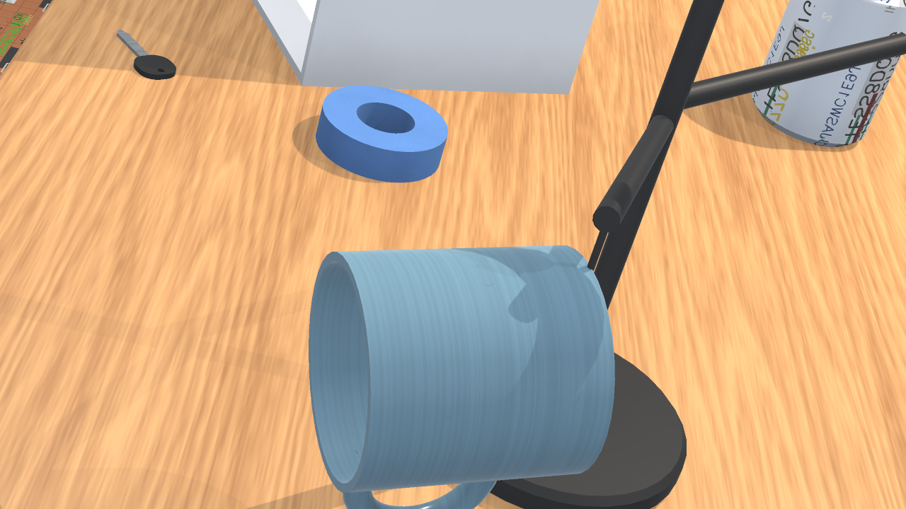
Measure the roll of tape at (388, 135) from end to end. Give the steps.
Actual size ≈ 6.7 cm
Opposite edges: (319, 118), (443, 149)
Size in pixels = sqrt((443 - 319)^2 + (149 - 118)^2) = 128 px
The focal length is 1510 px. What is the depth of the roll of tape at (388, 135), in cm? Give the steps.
Depth = focal length * actual size / size in pixels = 1510 * 6.7 / 128 = 79.0 cm
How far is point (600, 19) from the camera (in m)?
1.040
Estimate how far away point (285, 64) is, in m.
0.868
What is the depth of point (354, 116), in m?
0.797
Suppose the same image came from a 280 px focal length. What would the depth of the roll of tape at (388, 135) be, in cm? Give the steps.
Depth = focal length * actual size / size in pixels = 280 * 6.7 / 128 = 14.7 cm
